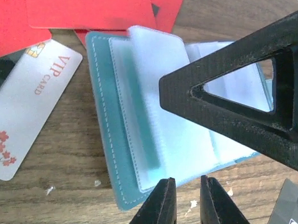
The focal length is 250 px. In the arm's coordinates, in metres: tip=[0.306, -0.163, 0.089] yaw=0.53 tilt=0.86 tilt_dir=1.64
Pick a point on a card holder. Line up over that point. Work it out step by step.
Card holder: at (140, 131)
Where the gripper would land: (141, 188)
Gap right in the picture: about -0.004 m
Gap up in the picture: about 0.033 m
Picture right, in the arm's axes = (cos(yaw), sin(yaw)) = (cos(0.53), sin(0.53)) = (0.863, 0.506)
Picture up, in the arm's axes = (-sin(yaw), cos(yaw)) = (-0.506, 0.863)
Move = gap right * picture right + gap up * picture up = -0.004 * (0.863, 0.506) + 0.033 * (-0.506, 0.863) = (-0.020, 0.026) m
New position = tip + move = (0.306, -0.163) + (-0.020, 0.026) = (0.286, -0.137) m
Distance to move = sqrt((-0.020)^2 + 0.026^2) = 0.033 m
Lined up before moving (within 0.02 m)? 0.033 >= 0.02, so no
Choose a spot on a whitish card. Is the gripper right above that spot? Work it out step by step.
Whitish card: at (24, 112)
Where the gripper would land: (141, 188)
Gap right in the picture: about -0.068 m
Gap up in the picture: about 0.043 m
Picture right, in the arm's axes = (cos(yaw), sin(yaw)) = (cos(0.53), sin(0.53)) = (0.863, 0.506)
Picture up, in the arm's axes = (-sin(yaw), cos(yaw)) = (-0.506, 0.863)
Move = gap right * picture right + gap up * picture up = -0.068 * (0.863, 0.506) + 0.043 * (-0.506, 0.863) = (-0.080, 0.003) m
New position = tip + move = (0.306, -0.163) + (-0.080, 0.003) = (0.226, -0.160) m
Distance to move = sqrt((-0.080)^2 + 0.003^2) = 0.080 m
Lined up (within 0.02 m)? 0.080 >= 0.02, so no
